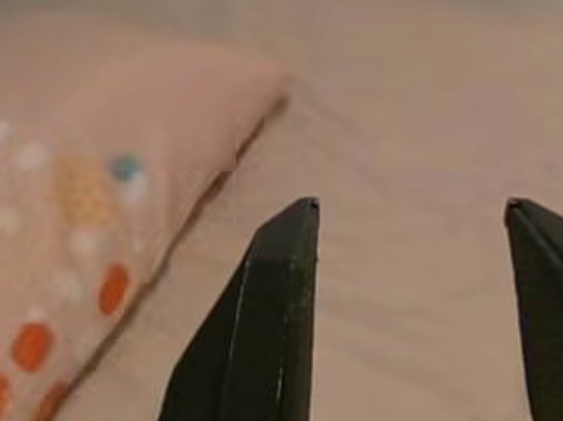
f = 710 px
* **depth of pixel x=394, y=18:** 37.3 inches
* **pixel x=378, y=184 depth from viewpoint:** 28.2 inches
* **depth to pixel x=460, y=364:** 21.7 inches
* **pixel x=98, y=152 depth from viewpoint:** 23.0 inches
